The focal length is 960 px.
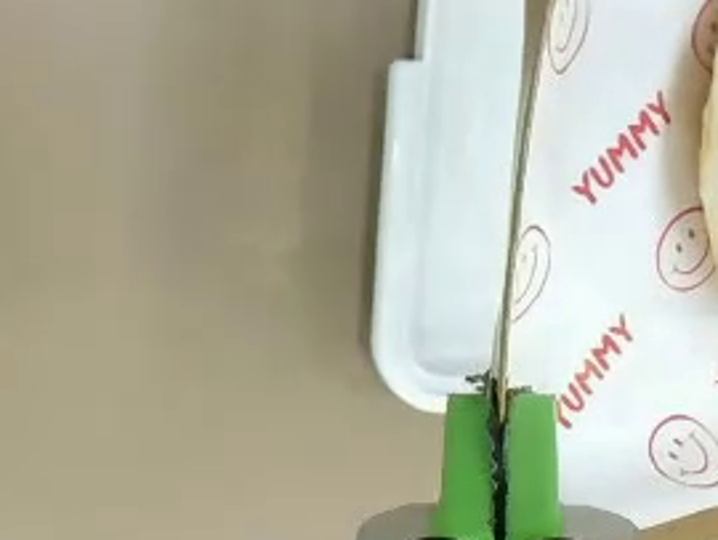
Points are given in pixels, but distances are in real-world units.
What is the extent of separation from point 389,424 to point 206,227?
0.148 meters

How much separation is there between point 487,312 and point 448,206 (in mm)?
63

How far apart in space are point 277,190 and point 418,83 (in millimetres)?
85

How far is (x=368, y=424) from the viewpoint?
0.515 meters

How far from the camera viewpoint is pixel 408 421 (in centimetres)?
52.1

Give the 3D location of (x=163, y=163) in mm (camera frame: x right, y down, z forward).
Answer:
(-92, -49, 447)

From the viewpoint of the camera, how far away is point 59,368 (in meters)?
0.457

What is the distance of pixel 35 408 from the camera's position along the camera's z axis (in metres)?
0.458

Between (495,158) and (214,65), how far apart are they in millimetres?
149

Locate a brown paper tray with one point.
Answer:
[549,91]

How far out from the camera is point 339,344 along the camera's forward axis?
19.59 inches

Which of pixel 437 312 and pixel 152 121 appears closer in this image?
pixel 152 121

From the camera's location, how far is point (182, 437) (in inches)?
19.10

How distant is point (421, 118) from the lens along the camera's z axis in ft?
1.503

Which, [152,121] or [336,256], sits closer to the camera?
[152,121]

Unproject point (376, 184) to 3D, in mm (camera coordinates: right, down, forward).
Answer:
(8, -42, 481)

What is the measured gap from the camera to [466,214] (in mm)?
489
